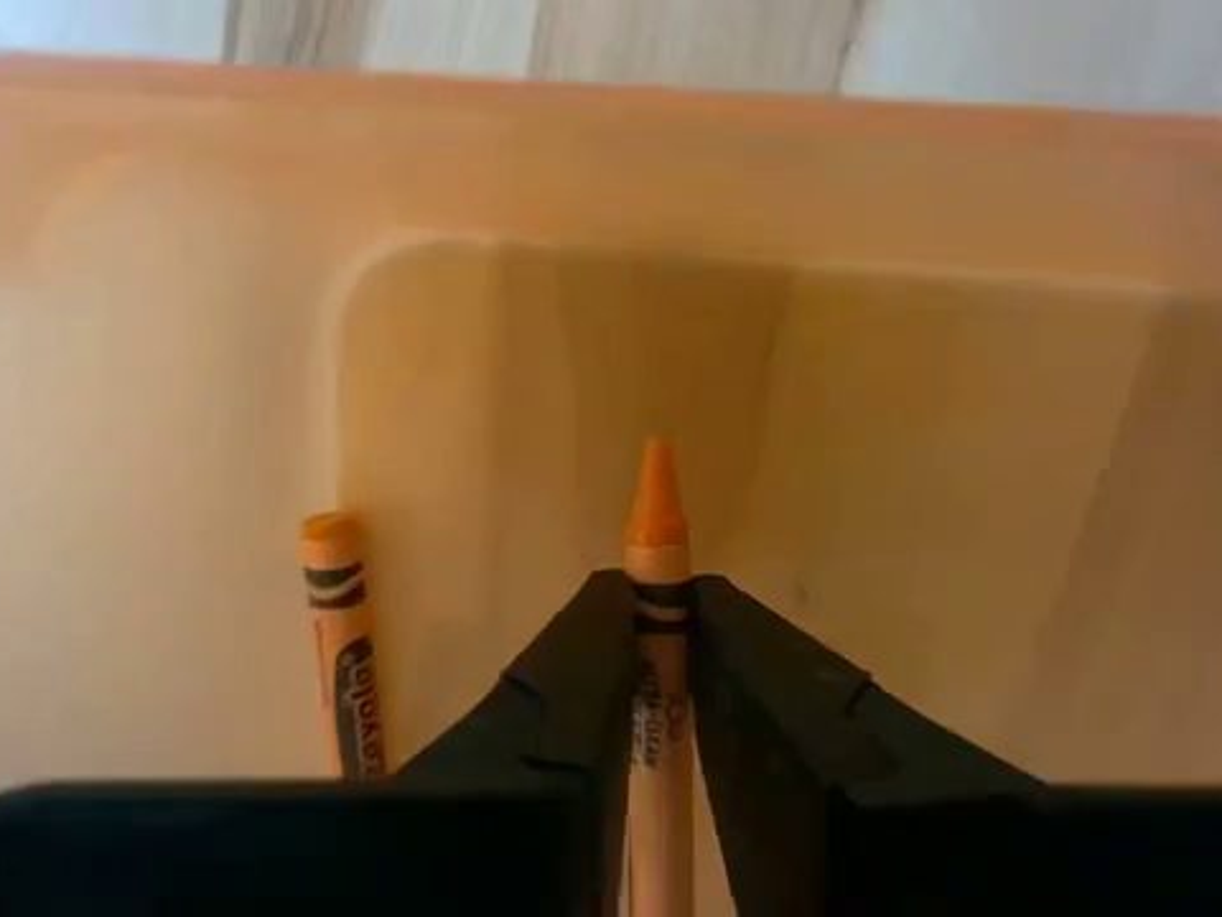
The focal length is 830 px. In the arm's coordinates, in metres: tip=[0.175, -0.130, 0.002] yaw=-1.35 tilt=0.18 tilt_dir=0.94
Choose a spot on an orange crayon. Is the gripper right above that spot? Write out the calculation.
Orange crayon: at (658, 531)
Spot straight below the gripper: (667, 571)
Offset right in the image ≈ -0.001 m
Offset up in the image ≈ 0.013 m
Image right, in the arm's axes = (cos(yaw), sin(yaw)) = (cos(-1.35), sin(-1.35)) = (0.219, -0.976)
Image up, in the arm's axes = (-sin(yaw), cos(yaw)) = (0.976, 0.219)
Move = offset right · image right + offset up · image up = -0.001 · (0.219, -0.976) + 0.013 · (0.976, 0.219) = (0.012, 0.004) m
Target = tip + move = (0.175, -0.130) + (0.012, 0.004) = (0.187, -0.126) m
Length of the move = √(0.012² + 0.004²) = 0.013 m
Lined up (within 0.02 m)? 0.013 < 0.02, so yes
